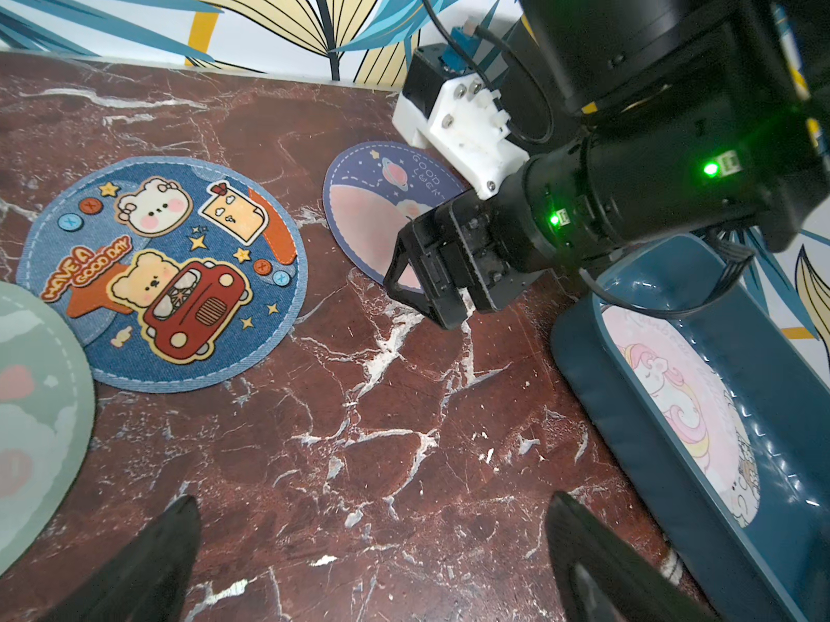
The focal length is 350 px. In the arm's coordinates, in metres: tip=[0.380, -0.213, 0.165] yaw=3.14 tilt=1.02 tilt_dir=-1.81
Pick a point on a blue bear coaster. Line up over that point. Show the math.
Blue bear coaster: pixel (167, 270)
Spot straight below the gripper: (288, 511)
Error right in the image ≈ -0.102 m
Error up in the image ≈ 0.142 m
Image right, in the arm's axes = (cos(yaw), sin(yaw)) = (cos(3.14), sin(3.14)) = (-1.000, 0.002)
Image up, in the arm's axes = (-sin(yaw), cos(yaw)) = (-0.002, -1.000)
Move = error right × image right + error up × image up = -0.102 × (-1.000, 0.002) + 0.142 × (-0.002, -1.000) = (0.102, -0.142) m
Goal = tip + move = (0.380, -0.213) + (0.102, -0.142) = (0.482, -0.355) m
Distance to move = √(0.102² + (-0.142)²) = 0.175 m
Already lined up (within 0.02 m)? 0.175 ≥ 0.02, so no
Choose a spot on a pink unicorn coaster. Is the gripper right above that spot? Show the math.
Pink unicorn coaster: pixel (683, 387)
Spot straight below the gripper: (288, 511)
Error right in the image ≈ 0.388 m
Error up in the image ≈ 0.106 m
Image right, in the arm's axes = (cos(yaw), sin(yaw)) = (cos(3.14), sin(3.14)) = (-1.000, 0.002)
Image up, in the arm's axes = (-sin(yaw), cos(yaw)) = (-0.002, -1.000)
Move = error right × image right + error up × image up = 0.388 × (-1.000, 0.002) + 0.106 × (-0.002, -1.000) = (-0.388, -0.105) m
Goal = tip + move = (0.380, -0.213) + (-0.388, -0.105) = (-0.008, -0.318) m
Distance to move = √((-0.388)² + (-0.105)²) = 0.402 m
Lined up (within 0.02 m)? 0.402 ≥ 0.02, so no
